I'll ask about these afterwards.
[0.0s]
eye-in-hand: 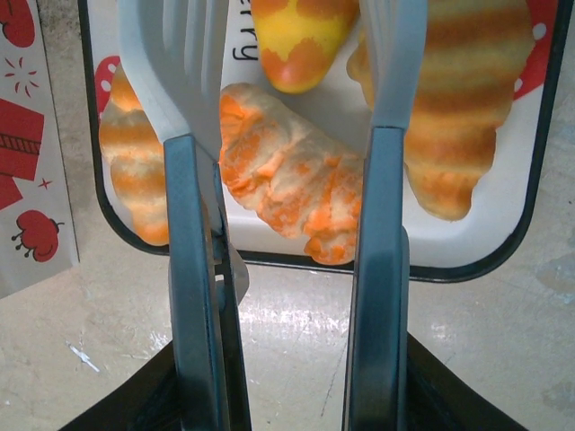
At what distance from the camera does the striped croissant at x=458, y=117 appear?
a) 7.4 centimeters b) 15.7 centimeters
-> b
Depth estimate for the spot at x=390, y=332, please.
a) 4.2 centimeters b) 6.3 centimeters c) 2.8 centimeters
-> b
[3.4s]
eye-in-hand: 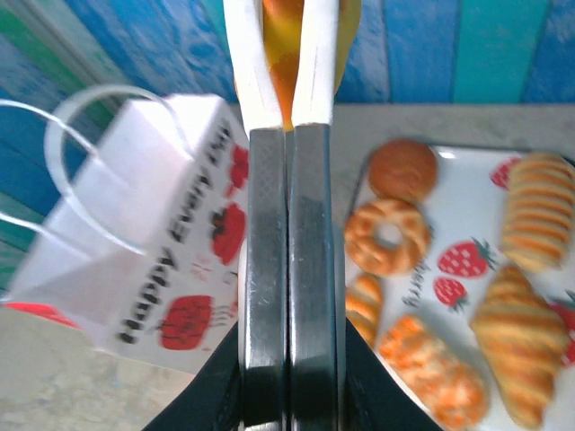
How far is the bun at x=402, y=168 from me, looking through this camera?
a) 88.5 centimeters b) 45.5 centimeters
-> b
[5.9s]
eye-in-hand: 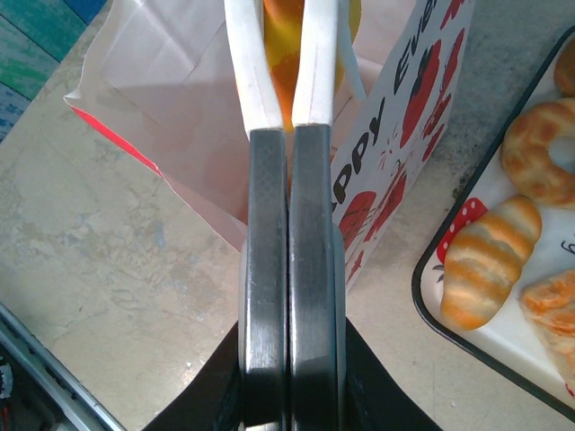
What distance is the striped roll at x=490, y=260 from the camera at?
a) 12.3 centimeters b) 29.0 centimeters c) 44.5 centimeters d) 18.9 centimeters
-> b
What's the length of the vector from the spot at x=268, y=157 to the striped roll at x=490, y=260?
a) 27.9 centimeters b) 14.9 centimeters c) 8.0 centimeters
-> a
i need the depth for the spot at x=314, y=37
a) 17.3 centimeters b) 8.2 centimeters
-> b
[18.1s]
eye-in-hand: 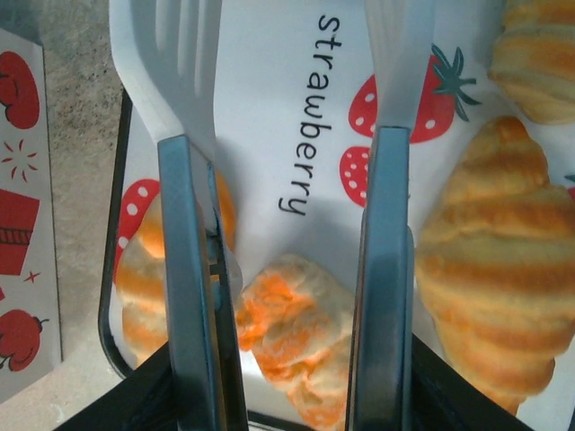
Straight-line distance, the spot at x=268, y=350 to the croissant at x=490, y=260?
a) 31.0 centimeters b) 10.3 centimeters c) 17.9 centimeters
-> b
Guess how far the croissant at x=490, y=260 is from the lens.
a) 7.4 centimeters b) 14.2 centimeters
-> b
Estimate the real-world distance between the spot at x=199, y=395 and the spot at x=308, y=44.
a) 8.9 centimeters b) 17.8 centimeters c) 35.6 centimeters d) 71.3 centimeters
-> b
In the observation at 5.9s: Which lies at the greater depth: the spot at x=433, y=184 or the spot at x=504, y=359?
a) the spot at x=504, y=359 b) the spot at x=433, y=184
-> b
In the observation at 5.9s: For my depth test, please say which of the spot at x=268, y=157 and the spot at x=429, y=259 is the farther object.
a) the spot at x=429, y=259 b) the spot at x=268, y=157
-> a
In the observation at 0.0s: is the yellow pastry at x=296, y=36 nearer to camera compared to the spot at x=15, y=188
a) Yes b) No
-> a
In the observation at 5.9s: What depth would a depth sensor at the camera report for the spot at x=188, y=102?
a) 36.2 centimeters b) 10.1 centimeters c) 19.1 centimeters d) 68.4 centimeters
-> c
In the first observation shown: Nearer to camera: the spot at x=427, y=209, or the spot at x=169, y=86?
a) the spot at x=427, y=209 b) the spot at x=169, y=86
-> b
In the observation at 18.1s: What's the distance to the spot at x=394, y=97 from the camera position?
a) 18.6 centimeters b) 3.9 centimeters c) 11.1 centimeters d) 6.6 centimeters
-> d
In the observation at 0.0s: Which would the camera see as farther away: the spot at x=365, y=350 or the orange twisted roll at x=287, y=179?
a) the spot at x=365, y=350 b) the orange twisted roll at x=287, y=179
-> b
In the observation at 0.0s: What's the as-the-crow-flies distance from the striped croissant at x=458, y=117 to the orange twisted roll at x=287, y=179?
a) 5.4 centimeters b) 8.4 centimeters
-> b
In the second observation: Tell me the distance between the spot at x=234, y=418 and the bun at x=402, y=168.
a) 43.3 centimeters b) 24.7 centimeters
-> a
